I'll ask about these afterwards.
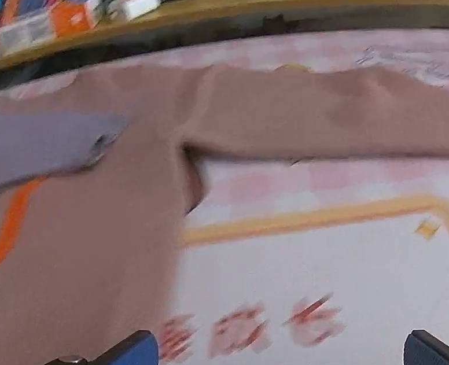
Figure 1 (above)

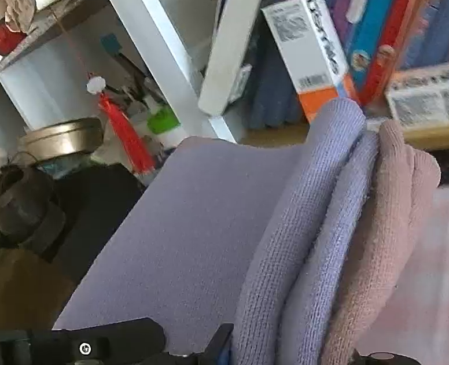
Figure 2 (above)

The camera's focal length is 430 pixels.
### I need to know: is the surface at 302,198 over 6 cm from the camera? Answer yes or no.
yes

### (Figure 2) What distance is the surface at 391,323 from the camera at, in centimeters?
24.9

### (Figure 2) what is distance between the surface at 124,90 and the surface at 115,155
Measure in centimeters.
14.8

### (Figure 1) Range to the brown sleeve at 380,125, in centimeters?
30.6

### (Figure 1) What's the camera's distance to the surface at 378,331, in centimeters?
18.6

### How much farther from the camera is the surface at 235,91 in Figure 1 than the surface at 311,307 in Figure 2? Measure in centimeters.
26.9

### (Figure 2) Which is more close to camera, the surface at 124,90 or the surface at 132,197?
surface at 132,197

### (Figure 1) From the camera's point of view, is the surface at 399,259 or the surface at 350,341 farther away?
surface at 399,259

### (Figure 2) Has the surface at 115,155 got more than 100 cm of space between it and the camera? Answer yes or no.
no

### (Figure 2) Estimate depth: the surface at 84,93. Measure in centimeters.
80.4

